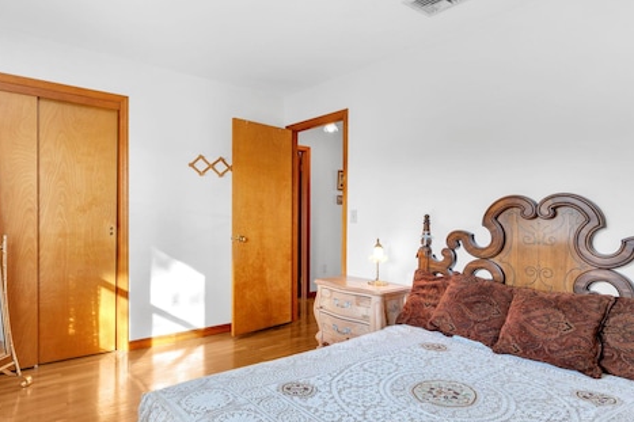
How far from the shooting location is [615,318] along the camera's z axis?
2050 mm

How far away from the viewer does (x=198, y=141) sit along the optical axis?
3.83 metres

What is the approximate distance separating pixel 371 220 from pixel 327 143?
2.56 metres

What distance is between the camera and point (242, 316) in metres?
3.84

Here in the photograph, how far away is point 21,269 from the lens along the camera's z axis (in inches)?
112

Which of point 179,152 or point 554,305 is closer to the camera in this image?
point 554,305

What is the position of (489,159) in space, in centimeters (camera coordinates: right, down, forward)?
(113, -34, 284)

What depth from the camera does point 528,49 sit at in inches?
106

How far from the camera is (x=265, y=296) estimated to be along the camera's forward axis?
4.06m

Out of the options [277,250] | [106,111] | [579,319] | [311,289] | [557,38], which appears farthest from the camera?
[311,289]

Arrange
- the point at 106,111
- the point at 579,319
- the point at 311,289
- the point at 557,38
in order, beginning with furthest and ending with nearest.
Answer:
the point at 311,289 → the point at 106,111 → the point at 557,38 → the point at 579,319

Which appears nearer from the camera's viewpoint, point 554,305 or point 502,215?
point 554,305

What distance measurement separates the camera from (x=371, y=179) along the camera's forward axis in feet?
11.7

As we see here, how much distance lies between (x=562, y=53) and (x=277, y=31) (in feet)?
5.90

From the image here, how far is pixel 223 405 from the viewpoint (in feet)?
4.67

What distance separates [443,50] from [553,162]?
1.15 m

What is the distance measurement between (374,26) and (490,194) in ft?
4.60

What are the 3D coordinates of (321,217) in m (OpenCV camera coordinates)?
(0.03, 0.11, 5.83)

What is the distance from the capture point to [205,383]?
1626 millimetres

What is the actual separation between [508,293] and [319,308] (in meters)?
1.42

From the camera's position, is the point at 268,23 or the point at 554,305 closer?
the point at 554,305

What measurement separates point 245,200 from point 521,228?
7.78ft

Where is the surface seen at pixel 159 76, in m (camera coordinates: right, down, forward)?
(-1.45, -1.23, 3.57)
